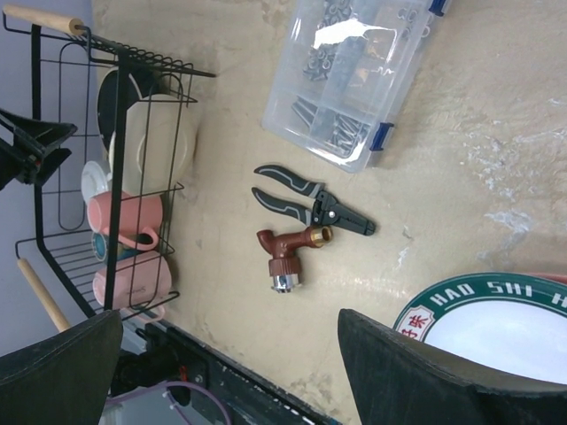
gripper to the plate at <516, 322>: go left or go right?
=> right
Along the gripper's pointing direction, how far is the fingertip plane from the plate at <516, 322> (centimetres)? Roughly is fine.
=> 8
